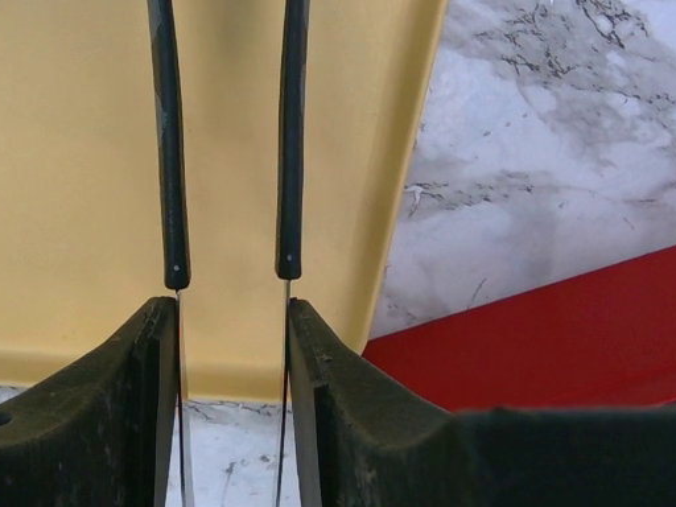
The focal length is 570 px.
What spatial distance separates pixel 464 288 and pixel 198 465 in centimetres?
13.9

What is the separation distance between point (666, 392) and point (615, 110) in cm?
9.4

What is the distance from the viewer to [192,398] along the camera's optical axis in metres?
0.222

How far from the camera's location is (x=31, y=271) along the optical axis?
0.639 feet

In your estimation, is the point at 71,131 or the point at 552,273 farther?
the point at 552,273

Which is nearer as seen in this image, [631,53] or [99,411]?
[99,411]

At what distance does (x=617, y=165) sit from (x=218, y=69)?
0.482ft

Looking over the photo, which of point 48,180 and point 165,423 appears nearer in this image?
point 165,423

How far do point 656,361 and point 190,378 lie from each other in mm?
160

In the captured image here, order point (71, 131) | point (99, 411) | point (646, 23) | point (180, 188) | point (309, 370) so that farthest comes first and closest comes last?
point (646, 23)
point (71, 131)
point (180, 188)
point (309, 370)
point (99, 411)

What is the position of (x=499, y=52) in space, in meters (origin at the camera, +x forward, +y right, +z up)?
(0.194, 0.052, 0.066)

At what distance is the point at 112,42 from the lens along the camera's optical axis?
0.547ft

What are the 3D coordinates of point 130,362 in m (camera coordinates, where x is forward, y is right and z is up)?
(0.094, -0.036, -0.019)

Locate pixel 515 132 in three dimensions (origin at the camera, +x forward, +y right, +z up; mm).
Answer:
(209, 61, 42)

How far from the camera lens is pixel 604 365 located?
19.9 cm

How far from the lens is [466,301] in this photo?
0.780 feet

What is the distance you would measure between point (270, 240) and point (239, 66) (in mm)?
62

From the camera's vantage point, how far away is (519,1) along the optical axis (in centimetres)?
18.8

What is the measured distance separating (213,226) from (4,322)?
0.089 m

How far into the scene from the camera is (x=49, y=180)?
0.182 m

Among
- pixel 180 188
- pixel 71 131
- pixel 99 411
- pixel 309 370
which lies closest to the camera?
pixel 99 411

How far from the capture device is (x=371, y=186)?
0.663 ft

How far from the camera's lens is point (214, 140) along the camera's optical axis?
186 mm
